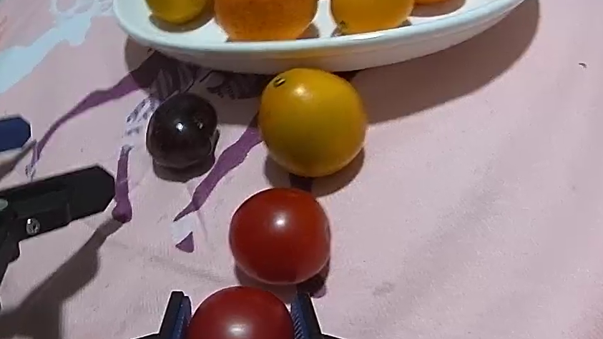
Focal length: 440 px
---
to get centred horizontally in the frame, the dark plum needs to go right.
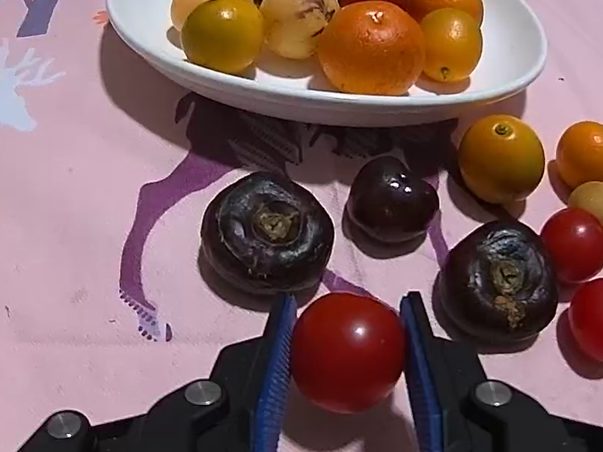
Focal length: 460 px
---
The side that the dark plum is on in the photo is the right.
